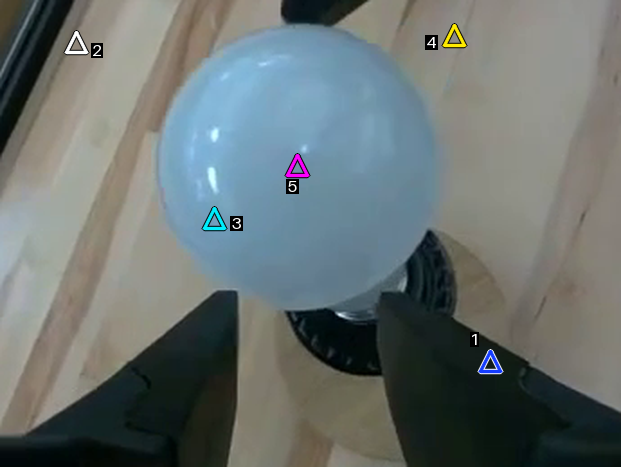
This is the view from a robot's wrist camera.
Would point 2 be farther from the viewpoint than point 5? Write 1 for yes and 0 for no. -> 1
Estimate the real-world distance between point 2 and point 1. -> Approximately 20.0 inches
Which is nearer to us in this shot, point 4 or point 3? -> Point 3
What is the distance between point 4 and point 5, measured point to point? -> Approximately 14.9 inches
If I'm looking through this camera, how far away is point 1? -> Approximately 3.1 inches
